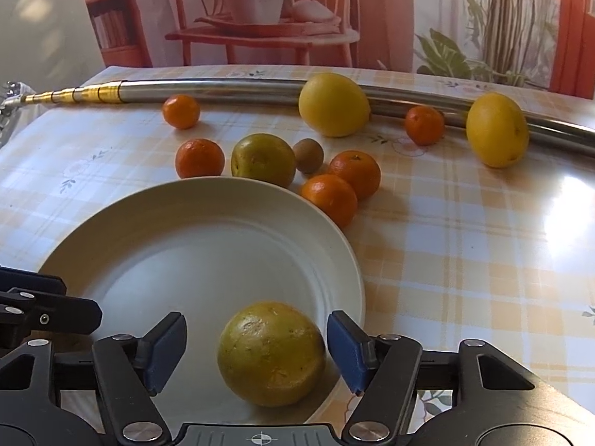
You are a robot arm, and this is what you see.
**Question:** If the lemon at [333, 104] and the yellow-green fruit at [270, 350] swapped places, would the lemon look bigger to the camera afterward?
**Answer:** Yes

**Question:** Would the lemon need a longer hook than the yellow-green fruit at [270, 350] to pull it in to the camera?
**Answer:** Yes

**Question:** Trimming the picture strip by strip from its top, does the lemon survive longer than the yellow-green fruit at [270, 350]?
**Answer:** No

